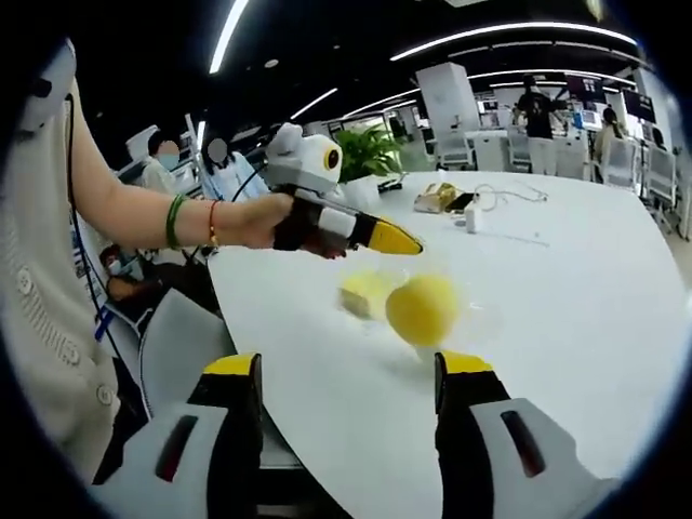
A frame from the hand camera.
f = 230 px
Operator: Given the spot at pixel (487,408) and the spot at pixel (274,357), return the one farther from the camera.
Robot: The spot at pixel (274,357).
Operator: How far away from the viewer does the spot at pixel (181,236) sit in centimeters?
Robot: 24.2 cm.
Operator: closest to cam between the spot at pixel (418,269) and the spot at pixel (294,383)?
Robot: The spot at pixel (294,383).
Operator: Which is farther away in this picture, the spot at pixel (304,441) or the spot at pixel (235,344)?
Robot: The spot at pixel (235,344).
